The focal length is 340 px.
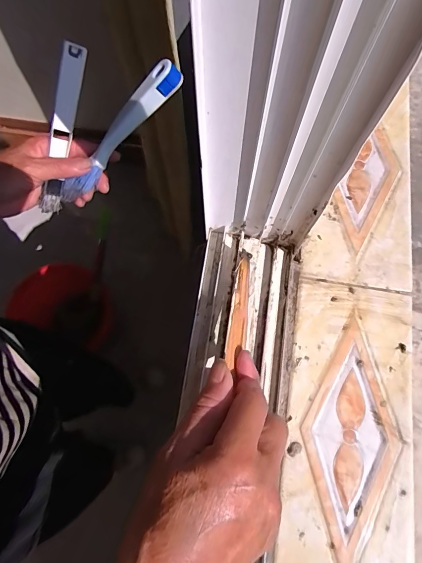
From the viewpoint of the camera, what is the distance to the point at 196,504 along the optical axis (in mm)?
155

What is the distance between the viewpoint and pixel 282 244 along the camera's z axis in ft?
0.97

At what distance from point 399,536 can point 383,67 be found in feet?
0.97

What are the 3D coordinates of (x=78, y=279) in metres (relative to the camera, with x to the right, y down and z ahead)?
(-0.409, -0.007, 1.066)

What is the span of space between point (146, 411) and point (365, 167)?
3.555 feet

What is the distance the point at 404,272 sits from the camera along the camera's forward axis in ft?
0.96

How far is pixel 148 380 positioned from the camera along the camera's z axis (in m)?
1.22

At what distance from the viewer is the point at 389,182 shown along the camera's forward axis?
1.026 ft

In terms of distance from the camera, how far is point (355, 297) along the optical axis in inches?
11.29

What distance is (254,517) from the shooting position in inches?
6.31

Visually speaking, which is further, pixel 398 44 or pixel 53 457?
pixel 53 457

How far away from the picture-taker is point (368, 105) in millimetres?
148

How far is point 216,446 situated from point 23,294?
3.323ft

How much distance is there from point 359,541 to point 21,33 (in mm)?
1216

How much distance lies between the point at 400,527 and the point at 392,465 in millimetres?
39

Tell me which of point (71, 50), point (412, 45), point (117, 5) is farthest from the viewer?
point (117, 5)

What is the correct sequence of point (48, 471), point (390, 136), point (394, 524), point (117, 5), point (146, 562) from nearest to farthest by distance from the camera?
point (146, 562), point (394, 524), point (390, 136), point (48, 471), point (117, 5)

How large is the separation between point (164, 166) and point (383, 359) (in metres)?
0.69

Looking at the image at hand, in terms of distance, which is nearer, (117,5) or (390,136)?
(390,136)

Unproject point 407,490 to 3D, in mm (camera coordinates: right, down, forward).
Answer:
(144, 152, 251)

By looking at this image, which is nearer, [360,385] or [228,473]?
[228,473]

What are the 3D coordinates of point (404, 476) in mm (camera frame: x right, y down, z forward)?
(143, 143, 253)

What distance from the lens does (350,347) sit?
276 mm
